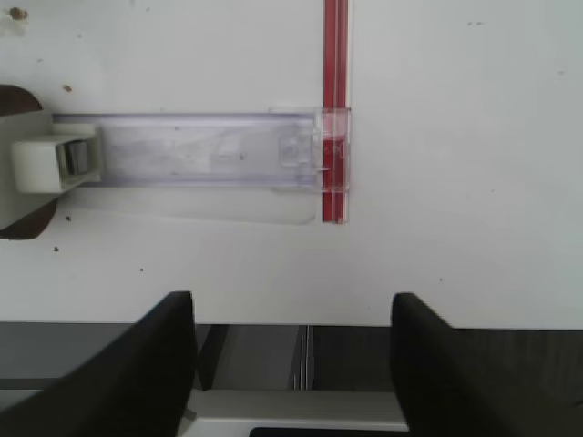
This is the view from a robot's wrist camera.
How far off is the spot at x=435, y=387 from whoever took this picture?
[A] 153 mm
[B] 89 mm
[B]

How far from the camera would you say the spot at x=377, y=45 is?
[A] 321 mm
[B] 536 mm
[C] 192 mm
[C]

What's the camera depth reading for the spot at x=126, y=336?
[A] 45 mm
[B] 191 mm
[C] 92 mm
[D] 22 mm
[C]

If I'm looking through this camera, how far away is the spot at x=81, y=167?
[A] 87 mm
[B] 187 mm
[B]

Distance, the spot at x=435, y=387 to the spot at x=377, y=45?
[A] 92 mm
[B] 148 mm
[B]

